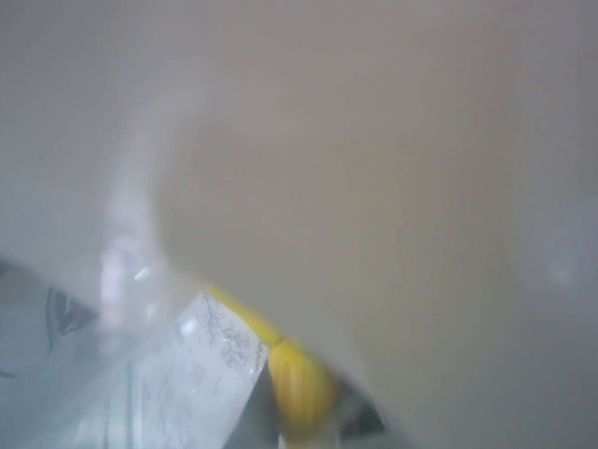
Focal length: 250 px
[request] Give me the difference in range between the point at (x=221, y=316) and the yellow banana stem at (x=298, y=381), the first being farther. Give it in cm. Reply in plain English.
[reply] The front-to-back separation from the yellow banana stem at (x=298, y=381) back to the point at (x=221, y=316) is 9.5 cm.
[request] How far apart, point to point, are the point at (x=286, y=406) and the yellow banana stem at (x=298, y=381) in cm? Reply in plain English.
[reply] The distance from the point at (x=286, y=406) to the yellow banana stem at (x=298, y=381) is 0.7 cm.
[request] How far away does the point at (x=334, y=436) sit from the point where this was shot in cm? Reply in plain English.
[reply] Along the camera's viewing axis, the point at (x=334, y=436) is 6.3 cm out.
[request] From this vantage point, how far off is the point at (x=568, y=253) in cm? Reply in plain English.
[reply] In camera coordinates, the point at (x=568, y=253) has a depth of 10.1 cm.
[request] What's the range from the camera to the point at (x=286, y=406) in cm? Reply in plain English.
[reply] In this image, the depth of the point at (x=286, y=406) is roughly 7.1 cm.
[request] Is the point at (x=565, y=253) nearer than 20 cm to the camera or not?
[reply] Yes
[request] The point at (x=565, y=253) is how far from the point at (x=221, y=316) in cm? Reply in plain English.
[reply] The distance from the point at (x=221, y=316) to the point at (x=565, y=253) is 18.1 cm.
